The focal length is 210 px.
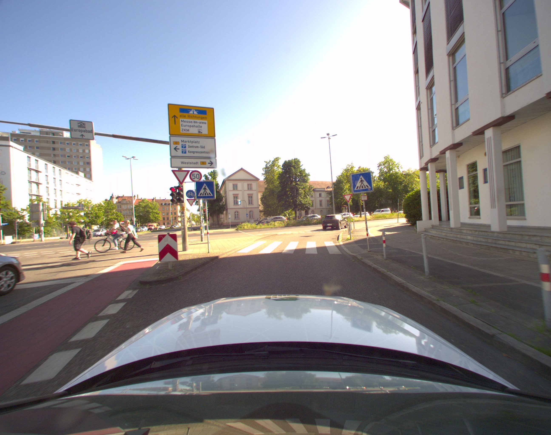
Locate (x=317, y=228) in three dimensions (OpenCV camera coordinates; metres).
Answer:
(4.25, 1.38, 22.79)

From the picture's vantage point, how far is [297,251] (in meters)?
9.21

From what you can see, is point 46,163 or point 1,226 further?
point 46,163

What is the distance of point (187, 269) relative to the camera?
5836 millimetres

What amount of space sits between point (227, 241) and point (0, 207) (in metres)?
51.0

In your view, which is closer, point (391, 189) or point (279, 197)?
point (279, 197)

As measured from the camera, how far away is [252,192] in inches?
2294

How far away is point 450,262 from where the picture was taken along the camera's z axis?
5.54 metres

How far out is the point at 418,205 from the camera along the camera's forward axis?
16278 millimetres

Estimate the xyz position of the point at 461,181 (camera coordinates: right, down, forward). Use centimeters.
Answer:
(998, -190, 1130)

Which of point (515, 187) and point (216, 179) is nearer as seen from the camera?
point (515, 187)

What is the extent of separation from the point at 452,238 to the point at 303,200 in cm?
4368

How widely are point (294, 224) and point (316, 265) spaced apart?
908 inches

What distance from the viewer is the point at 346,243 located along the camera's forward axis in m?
11.1

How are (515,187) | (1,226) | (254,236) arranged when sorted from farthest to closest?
(1,226), (254,236), (515,187)

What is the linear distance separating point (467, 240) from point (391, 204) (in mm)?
78878

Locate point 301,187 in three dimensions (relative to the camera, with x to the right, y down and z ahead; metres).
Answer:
(5.41, -6.90, 50.28)

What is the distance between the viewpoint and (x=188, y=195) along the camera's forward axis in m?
14.2

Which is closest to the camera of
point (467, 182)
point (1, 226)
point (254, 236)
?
point (467, 182)

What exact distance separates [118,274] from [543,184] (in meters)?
13.5

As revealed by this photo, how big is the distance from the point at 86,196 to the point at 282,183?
66.9 m

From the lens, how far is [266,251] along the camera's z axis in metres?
9.34

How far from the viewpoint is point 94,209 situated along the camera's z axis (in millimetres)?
57261
